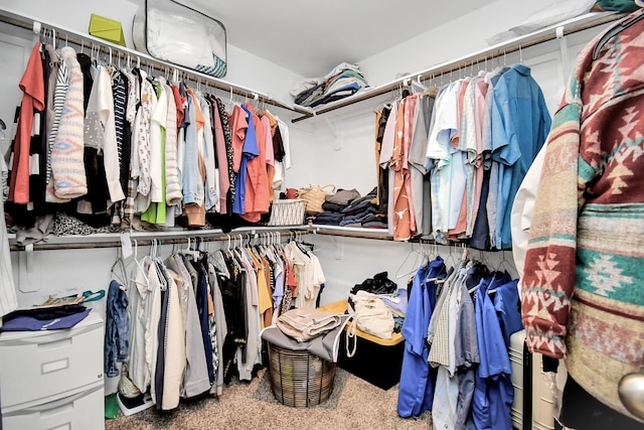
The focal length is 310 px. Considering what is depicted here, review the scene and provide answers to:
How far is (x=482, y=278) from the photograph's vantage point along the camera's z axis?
1636mm

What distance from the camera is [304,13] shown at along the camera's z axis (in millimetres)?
2096

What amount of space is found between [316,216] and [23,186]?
1799 millimetres

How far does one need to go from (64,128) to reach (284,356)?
1565 millimetres

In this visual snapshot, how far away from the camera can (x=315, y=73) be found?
9.79 ft

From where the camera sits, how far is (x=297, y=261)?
244 cm

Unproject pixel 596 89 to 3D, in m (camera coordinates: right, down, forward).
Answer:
(0.57, -0.26, 0.64)

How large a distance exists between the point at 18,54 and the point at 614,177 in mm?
2475

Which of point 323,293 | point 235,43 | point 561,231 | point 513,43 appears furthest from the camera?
point 323,293

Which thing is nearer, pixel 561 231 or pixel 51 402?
pixel 561 231

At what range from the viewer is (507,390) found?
4.88ft

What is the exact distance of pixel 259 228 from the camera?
2318 millimetres

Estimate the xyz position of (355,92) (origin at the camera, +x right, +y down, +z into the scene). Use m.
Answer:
(0.27, -0.97, 2.45)

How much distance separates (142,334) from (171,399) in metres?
0.38

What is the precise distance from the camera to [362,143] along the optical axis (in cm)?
270

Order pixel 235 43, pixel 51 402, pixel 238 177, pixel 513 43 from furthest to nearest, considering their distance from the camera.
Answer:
pixel 235 43 → pixel 238 177 → pixel 513 43 → pixel 51 402

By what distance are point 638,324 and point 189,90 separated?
2.10 m

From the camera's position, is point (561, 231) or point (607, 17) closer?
point (561, 231)

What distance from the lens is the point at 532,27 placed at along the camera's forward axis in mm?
1528

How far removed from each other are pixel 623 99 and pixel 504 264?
152cm

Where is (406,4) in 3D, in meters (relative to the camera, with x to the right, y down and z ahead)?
(0.55, -1.37, 2.01)

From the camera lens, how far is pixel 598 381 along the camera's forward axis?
1.77ft

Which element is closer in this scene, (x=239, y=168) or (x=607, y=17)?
(x=607, y=17)
